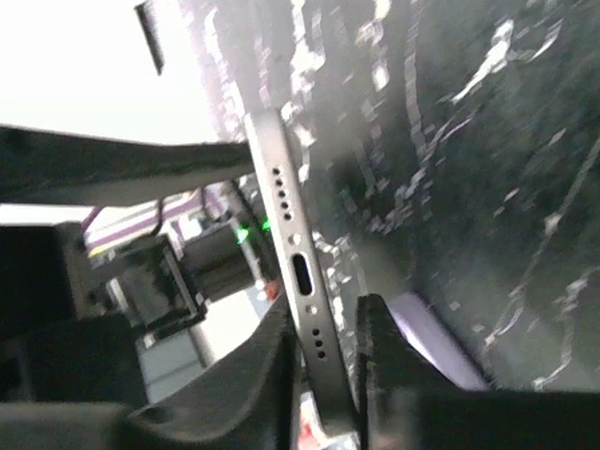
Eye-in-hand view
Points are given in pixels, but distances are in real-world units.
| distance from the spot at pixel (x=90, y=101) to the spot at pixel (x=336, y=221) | 540mm |
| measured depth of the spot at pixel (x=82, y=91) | 702mm |
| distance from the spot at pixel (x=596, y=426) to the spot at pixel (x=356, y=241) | 216mm |
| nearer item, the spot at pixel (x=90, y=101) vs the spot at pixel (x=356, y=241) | the spot at pixel (x=356, y=241) |
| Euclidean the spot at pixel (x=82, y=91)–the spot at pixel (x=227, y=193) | 262mm |
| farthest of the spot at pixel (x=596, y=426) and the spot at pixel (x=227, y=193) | the spot at pixel (x=227, y=193) |
